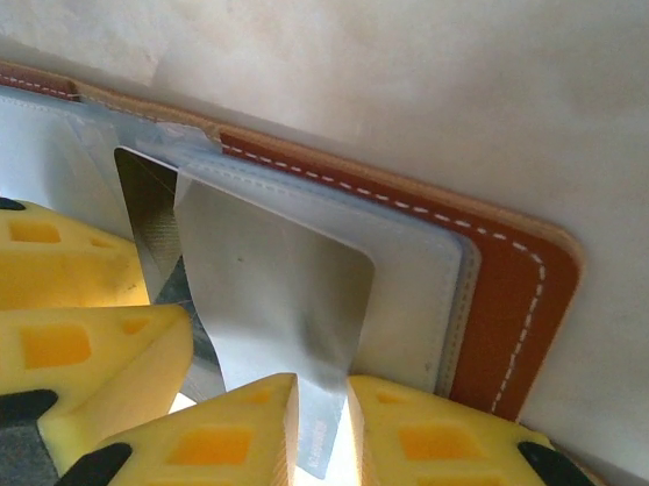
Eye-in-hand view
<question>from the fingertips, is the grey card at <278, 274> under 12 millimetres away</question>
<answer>No.</answer>
